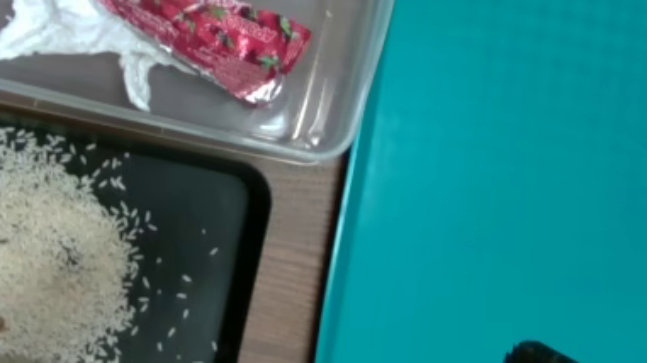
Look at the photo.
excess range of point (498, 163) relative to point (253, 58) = 0.080m
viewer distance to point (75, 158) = 0.346m
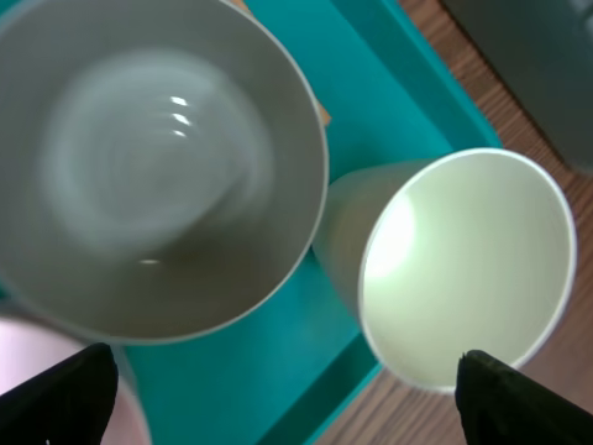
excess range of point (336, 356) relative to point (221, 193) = 0.034m
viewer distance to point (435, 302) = 0.169m
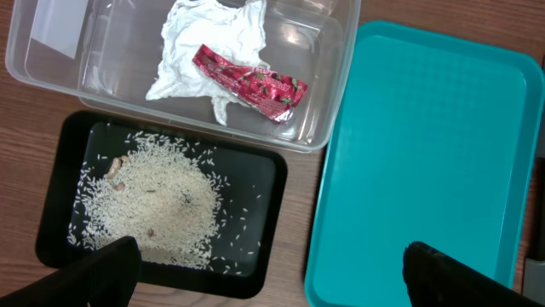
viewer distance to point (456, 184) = 0.402m
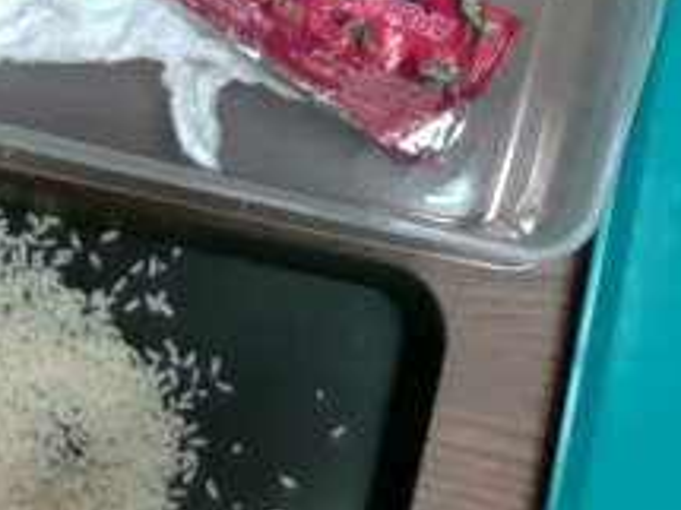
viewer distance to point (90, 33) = 0.340m
